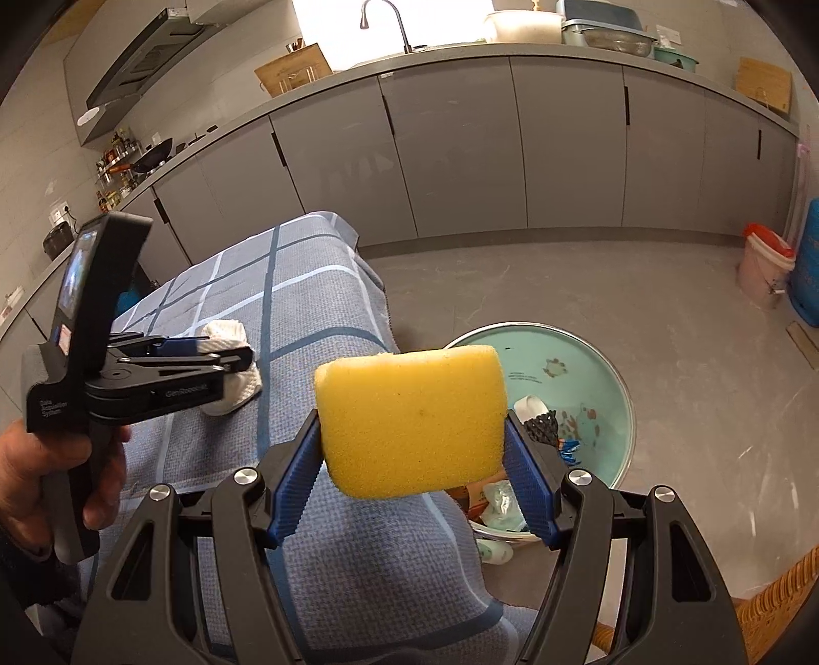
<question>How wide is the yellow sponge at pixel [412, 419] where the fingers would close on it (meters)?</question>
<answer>0.065 meters</answer>
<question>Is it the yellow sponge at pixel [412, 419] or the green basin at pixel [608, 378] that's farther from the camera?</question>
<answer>the green basin</answer>
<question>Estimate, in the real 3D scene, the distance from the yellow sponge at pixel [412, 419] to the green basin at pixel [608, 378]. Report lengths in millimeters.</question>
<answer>260 millimeters</answer>
